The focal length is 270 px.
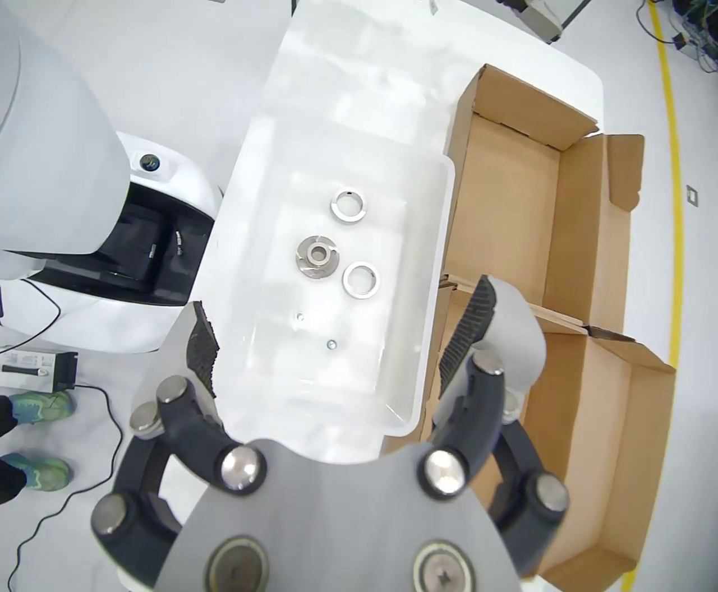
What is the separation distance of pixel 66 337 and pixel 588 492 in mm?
1059

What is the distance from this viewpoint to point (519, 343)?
0.084m

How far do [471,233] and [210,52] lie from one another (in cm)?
134.9

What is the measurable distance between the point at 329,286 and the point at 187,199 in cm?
53.8

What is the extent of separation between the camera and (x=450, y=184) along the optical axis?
0.296 m

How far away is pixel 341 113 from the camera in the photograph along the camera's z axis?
388 mm

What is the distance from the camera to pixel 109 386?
891 millimetres

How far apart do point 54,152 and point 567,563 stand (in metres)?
0.744

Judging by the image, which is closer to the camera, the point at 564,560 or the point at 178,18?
the point at 564,560

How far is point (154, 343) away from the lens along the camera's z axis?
0.684m

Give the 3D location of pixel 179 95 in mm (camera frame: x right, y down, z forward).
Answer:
(-662, -751, 1025)

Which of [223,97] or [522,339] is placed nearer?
[522,339]

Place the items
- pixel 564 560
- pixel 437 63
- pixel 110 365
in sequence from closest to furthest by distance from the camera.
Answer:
1. pixel 564 560
2. pixel 437 63
3. pixel 110 365

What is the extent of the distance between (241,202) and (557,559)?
2.017 ft

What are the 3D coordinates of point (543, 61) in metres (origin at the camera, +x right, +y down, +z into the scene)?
(0.370, -0.424, 0.471)

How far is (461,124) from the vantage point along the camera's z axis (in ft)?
1.251

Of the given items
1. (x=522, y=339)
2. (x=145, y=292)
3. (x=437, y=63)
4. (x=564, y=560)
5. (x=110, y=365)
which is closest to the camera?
(x=522, y=339)

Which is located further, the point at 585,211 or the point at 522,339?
the point at 585,211

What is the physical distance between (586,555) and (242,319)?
58.8 centimetres

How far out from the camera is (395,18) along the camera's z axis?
0.424m

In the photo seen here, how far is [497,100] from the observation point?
39.3cm

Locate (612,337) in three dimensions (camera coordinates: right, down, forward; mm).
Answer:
(346, 67, 331)

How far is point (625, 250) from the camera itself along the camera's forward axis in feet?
1.683
